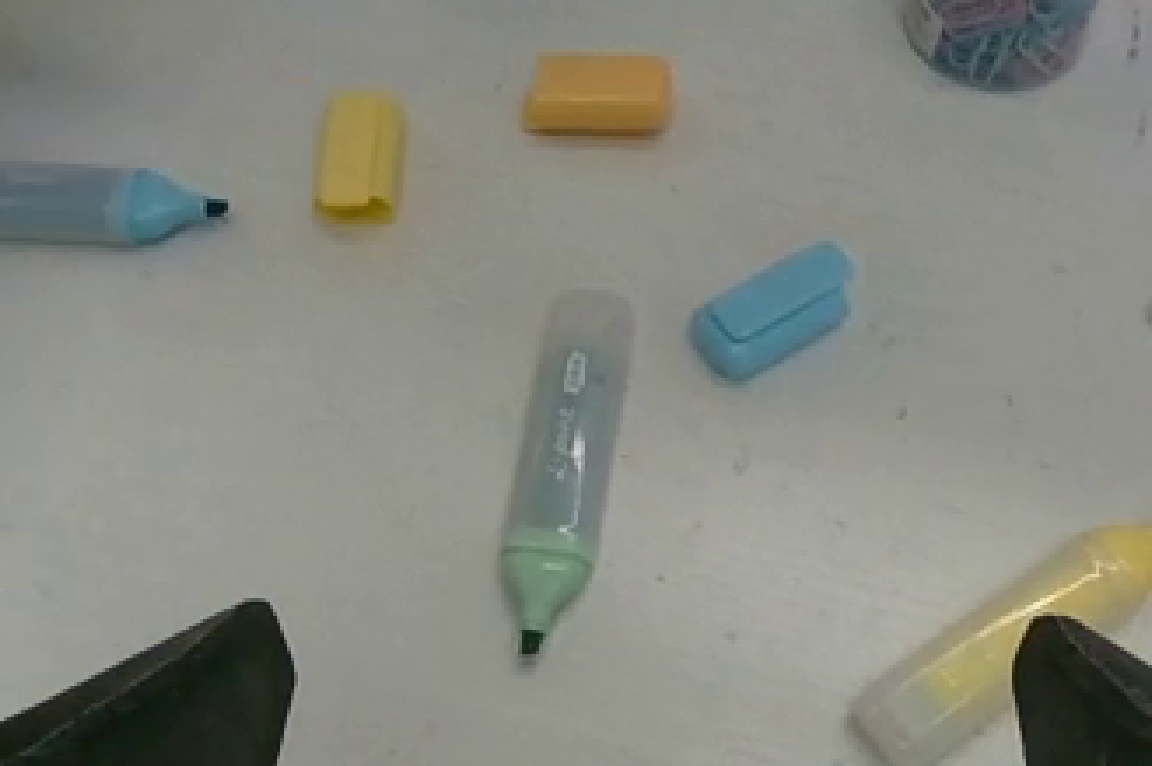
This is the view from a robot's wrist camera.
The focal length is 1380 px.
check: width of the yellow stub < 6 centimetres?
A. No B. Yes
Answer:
B.
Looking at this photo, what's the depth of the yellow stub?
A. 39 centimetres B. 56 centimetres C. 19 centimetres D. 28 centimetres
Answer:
A.
